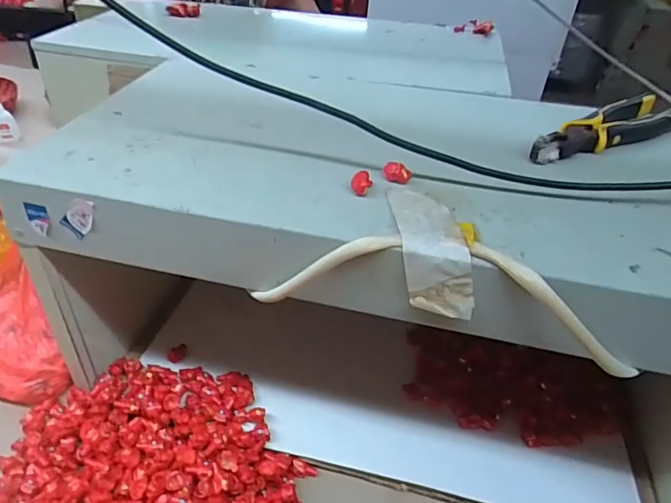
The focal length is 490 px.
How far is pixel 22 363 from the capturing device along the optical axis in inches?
19.45

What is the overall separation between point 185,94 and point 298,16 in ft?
1.397

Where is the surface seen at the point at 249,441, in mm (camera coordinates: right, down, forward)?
(-82, 182, 466)

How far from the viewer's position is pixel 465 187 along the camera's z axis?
0.378 meters

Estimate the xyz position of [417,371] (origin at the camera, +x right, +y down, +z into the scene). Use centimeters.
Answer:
(9.0, 13.3, 55.1)

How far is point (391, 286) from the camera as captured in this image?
0.328m

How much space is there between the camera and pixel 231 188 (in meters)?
0.357

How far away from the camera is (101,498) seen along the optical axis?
41.0 cm

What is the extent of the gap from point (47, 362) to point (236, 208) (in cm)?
32.4

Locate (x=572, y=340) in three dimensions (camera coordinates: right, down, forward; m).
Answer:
(0.142, 0.053, 0.306)

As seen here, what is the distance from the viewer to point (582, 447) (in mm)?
508

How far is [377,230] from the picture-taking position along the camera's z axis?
1.062 ft

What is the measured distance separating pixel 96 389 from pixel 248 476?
0.602 ft

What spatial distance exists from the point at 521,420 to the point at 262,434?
0.265 m

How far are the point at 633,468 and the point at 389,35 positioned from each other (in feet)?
2.046

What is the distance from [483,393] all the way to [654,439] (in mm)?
172

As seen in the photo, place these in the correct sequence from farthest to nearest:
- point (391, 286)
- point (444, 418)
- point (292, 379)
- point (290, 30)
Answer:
point (290, 30) → point (292, 379) → point (444, 418) → point (391, 286)

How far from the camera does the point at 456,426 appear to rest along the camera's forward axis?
0.516 metres

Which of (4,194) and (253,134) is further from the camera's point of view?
(253,134)

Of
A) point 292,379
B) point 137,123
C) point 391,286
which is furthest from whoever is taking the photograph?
point 292,379

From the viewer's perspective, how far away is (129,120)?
1.414 feet

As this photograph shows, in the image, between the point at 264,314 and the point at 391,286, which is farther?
the point at 264,314

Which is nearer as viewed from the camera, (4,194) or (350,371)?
(4,194)
